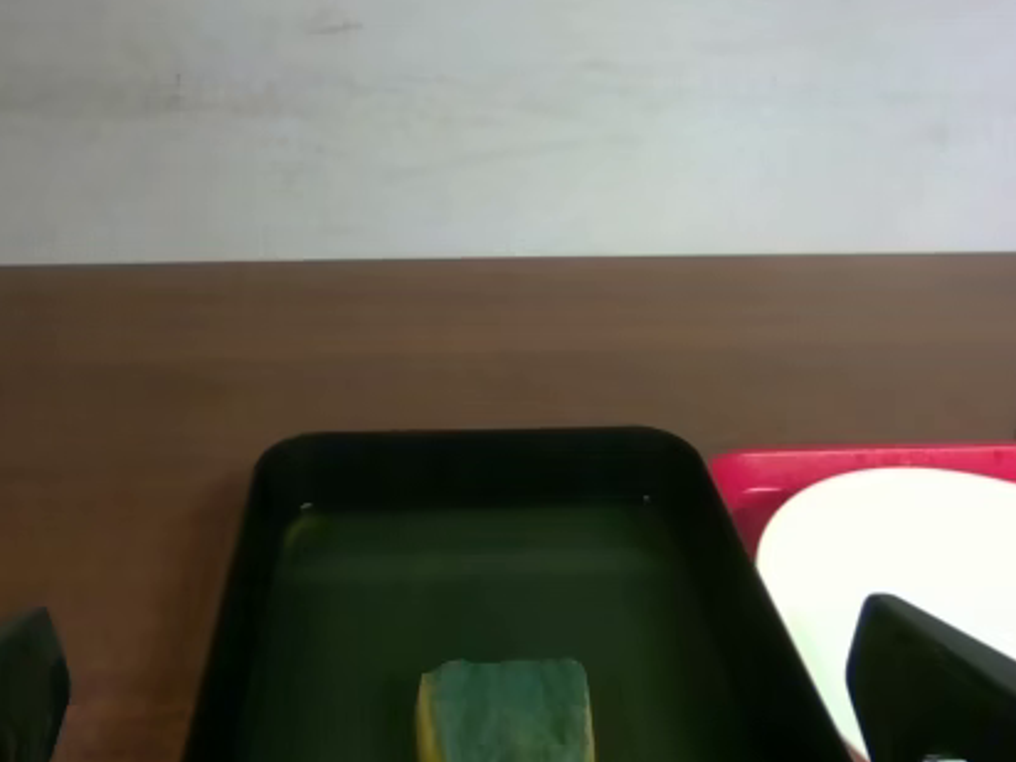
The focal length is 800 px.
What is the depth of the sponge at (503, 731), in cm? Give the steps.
Actual span ≈ 5.2 cm
Opposite edges: (417, 731), (590, 731)
Apparent span = 590 - 417 = 173 px
Distance from the camera = focal length * actual span / apparent span = 800 * 5.2 / 173 = 24.0 cm
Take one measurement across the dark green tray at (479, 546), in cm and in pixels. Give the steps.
Actual span ≈ 18.7 cm
Opposite edges: (223, 616), (775, 616)
Apparent span = 775 - 223 = 552 px
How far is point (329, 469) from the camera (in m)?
0.351
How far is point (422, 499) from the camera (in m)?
0.360
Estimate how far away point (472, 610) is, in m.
0.312
